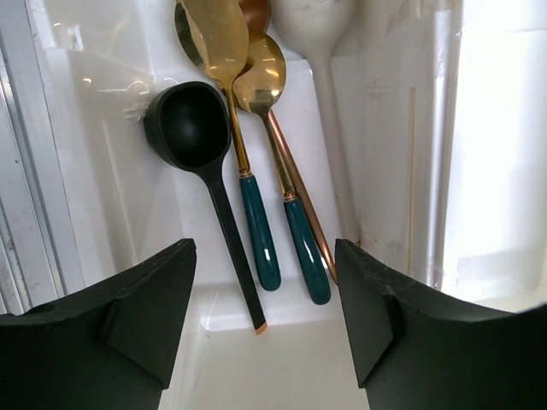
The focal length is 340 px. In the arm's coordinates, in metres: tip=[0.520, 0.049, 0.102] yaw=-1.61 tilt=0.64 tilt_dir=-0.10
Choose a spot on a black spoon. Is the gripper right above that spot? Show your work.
Black spoon: pixel (186, 125)
Spot straight below the gripper: (262, 210)
Error right in the picture ≈ -0.040 m
Error up in the picture ≈ 0.052 m
Picture right, in the arm's axes = (cos(yaw), sin(yaw)) = (cos(-1.61), sin(-1.61)) = (-0.039, -0.999)
Picture up, in the arm's axes = (-sin(yaw), cos(yaw)) = (0.999, -0.039)
Move = error right × picture right + error up × picture up = -0.040 × (-0.039, -0.999) + 0.052 × (0.999, -0.039) = (0.054, 0.038) m
Target = tip + move = (0.520, 0.049) + (0.054, 0.038) = (0.574, 0.087) m
Distance to move = √(0.054² + 0.038²) = 0.066 m
Lined up (within 0.02 m)? 0.066 ≥ 0.02, so no
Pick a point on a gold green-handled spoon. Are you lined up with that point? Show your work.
Gold green-handled spoon: pixel (259, 87)
Spot straight below the gripper: (262, 210)
Error right in the picture ≈ -0.001 m
Error up in the picture ≈ 0.073 m
Picture right, in the arm's axes = (cos(yaw), sin(yaw)) = (cos(-1.61), sin(-1.61)) = (-0.039, -0.999)
Picture up, in the arm's axes = (-sin(yaw), cos(yaw)) = (0.999, -0.039)
Move = error right × picture right + error up × picture up = -0.001 × (-0.039, -0.999) + 0.073 × (0.999, -0.039) = (0.073, -0.002) m
Target = tip + move = (0.520, 0.049) + (0.073, -0.002) = (0.593, 0.047) m
Distance to move = √(0.073² + (-0.002)²) = 0.073 m
Lined up (within 0.02 m)? 0.073 ≥ 0.02, so no
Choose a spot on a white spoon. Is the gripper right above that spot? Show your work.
White spoon: pixel (310, 26)
Spot straight below the gripper: (262, 210)
Error right in the picture ≈ 0.027 m
Error up in the picture ≈ 0.103 m
Picture right, in the arm's axes = (cos(yaw), sin(yaw)) = (cos(-1.61), sin(-1.61)) = (-0.039, -0.999)
Picture up, in the arm's axes = (-sin(yaw), cos(yaw)) = (0.999, -0.039)
Move = error right × picture right + error up × picture up = 0.027 × (-0.039, -0.999) + 0.103 × (0.999, -0.039) = (0.102, -0.031) m
Target = tip + move = (0.520, 0.049) + (0.102, -0.031) = (0.622, 0.018) m
Distance to move = √(0.102² + (-0.031)²) = 0.107 m
Lined up (within 0.02 m)? 0.107 ≥ 0.02, so no
